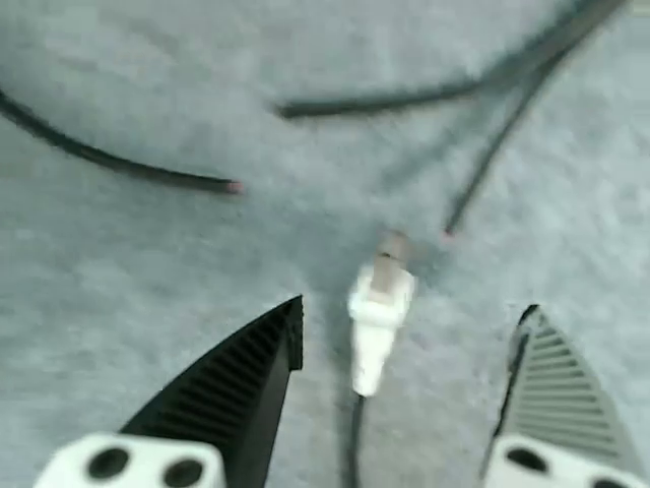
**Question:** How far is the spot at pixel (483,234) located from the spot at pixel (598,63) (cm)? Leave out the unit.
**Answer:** 4.9

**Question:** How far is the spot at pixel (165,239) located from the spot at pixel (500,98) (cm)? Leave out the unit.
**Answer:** 9.8

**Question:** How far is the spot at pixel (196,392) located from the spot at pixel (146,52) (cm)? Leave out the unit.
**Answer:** 8.2

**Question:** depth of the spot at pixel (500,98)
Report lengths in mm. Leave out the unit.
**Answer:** 114

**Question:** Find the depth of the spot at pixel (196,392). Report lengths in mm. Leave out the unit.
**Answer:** 91

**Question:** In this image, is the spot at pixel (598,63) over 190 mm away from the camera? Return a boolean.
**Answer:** False

